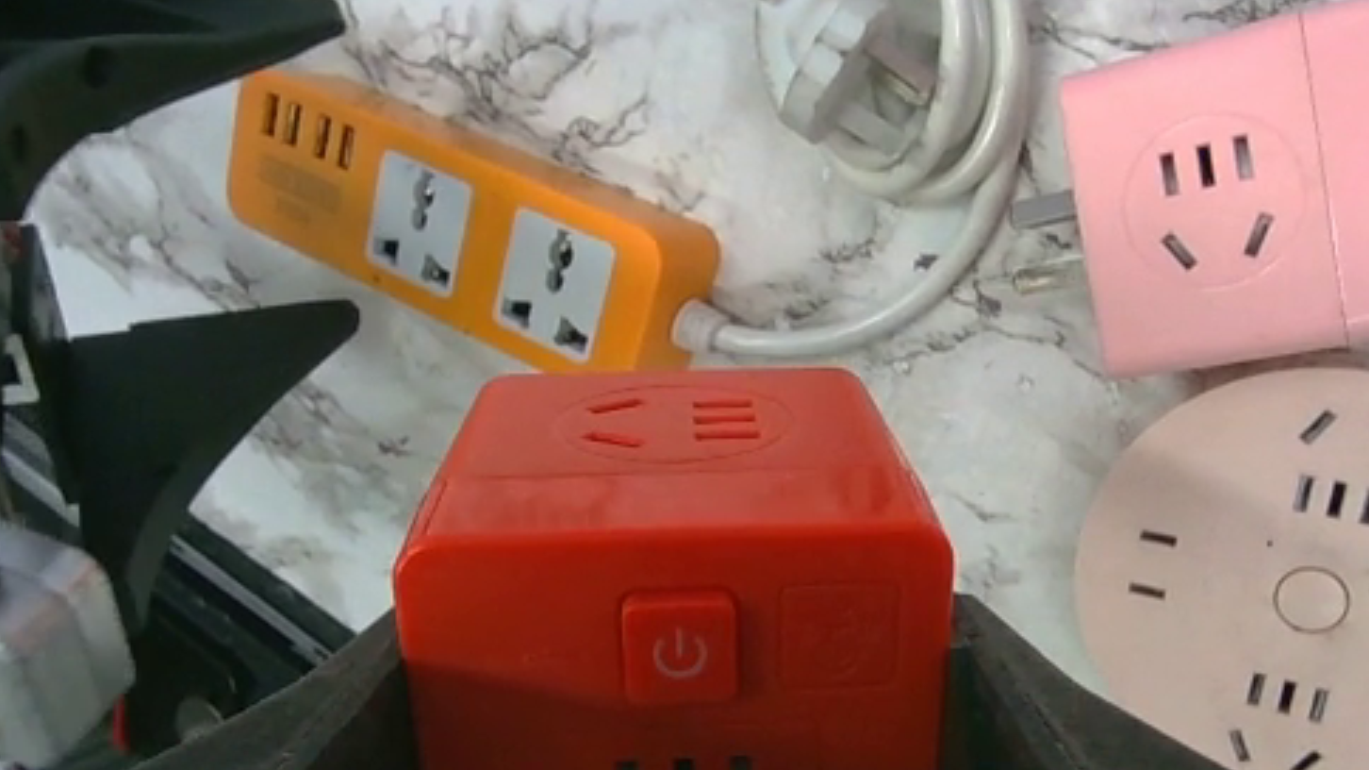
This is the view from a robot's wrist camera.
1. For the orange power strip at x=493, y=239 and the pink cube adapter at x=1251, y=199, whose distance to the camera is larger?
orange power strip
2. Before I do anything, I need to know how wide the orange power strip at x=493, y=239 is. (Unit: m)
0.053
